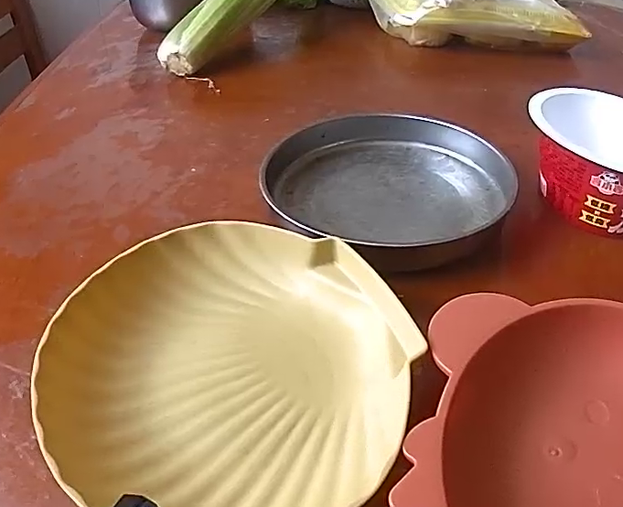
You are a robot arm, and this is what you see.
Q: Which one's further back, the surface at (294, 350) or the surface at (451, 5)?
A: the surface at (451, 5)
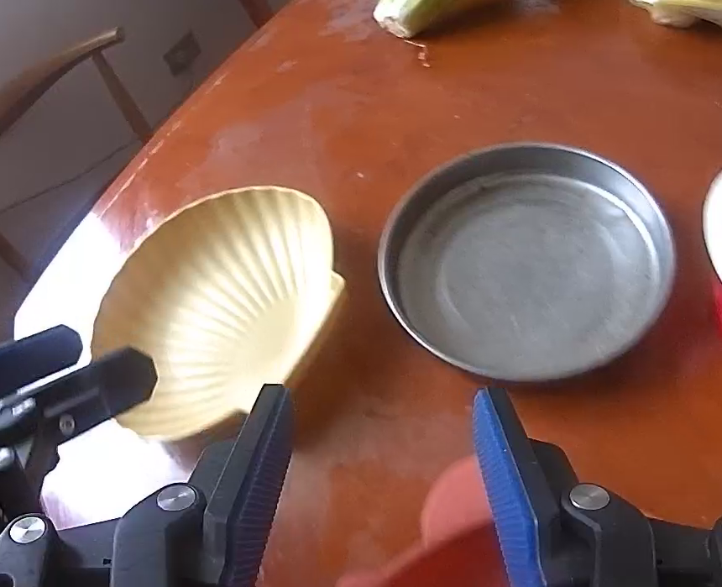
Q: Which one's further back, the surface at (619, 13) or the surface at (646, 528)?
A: the surface at (619, 13)
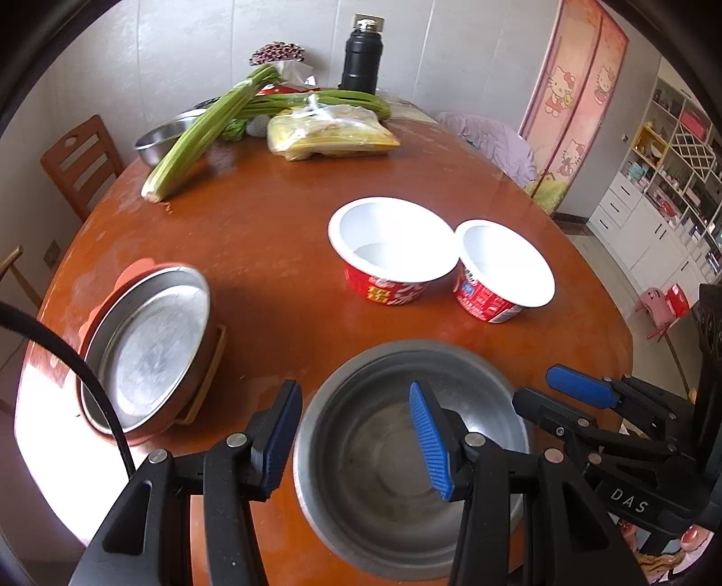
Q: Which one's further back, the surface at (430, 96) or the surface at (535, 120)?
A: the surface at (535, 120)
